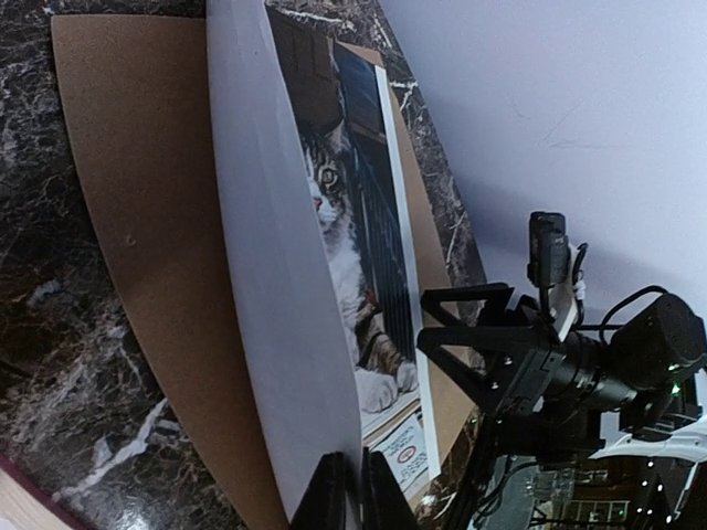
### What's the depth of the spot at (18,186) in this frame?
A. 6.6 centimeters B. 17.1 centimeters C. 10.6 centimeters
C.

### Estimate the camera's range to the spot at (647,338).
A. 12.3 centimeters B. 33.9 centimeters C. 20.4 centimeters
C.

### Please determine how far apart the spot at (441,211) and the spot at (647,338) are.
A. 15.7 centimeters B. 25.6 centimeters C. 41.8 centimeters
B.

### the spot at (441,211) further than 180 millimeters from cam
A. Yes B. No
A.

